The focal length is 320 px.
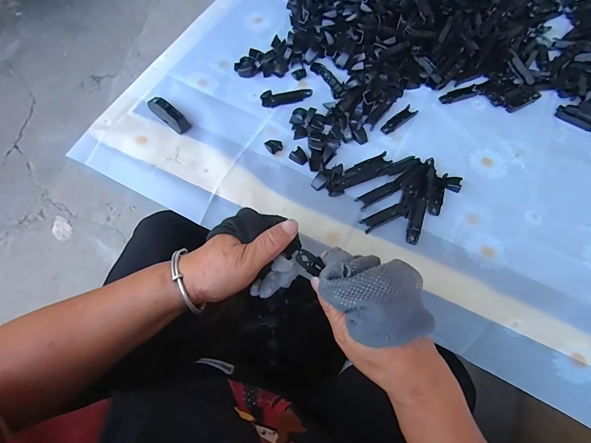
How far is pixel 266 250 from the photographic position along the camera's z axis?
26.9cm

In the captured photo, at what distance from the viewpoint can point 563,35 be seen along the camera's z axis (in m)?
0.543

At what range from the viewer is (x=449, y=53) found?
0.479m

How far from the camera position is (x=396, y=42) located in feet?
1.631

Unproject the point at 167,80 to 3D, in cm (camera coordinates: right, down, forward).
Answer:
(-19.6, -21.7, 49.1)

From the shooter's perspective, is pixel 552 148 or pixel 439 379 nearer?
pixel 439 379

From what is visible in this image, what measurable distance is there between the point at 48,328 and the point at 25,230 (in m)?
0.817

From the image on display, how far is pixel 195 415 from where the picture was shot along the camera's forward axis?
23.2 centimetres

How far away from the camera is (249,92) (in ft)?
1.582

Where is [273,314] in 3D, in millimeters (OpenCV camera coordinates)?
(-38, 159, 547)

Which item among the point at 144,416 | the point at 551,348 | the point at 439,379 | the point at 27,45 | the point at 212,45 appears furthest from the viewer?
the point at 27,45

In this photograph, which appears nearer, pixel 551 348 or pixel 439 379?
pixel 439 379

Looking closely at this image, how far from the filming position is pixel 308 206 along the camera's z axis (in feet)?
1.332

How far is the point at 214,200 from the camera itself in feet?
1.356

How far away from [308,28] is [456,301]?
477 millimetres

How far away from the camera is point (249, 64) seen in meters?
0.498

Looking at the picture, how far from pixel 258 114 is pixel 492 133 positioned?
0.342 metres

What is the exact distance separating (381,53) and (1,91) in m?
1.196

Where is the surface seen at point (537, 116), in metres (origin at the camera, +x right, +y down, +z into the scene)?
(0.359, -0.156, 0.474)

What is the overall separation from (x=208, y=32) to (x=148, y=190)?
0.294 meters

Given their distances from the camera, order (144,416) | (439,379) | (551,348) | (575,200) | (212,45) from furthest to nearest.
(212,45)
(575,200)
(551,348)
(439,379)
(144,416)

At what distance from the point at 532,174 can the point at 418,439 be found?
374mm
